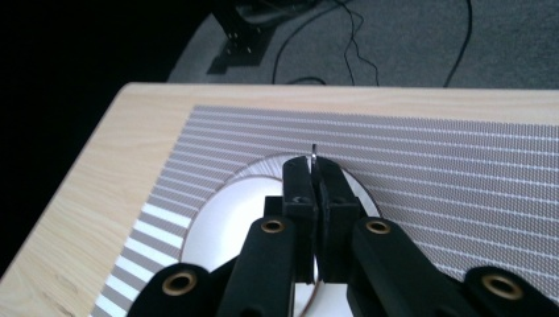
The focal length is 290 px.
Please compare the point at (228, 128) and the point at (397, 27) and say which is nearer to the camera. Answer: the point at (228, 128)
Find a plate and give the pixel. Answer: (218, 225)
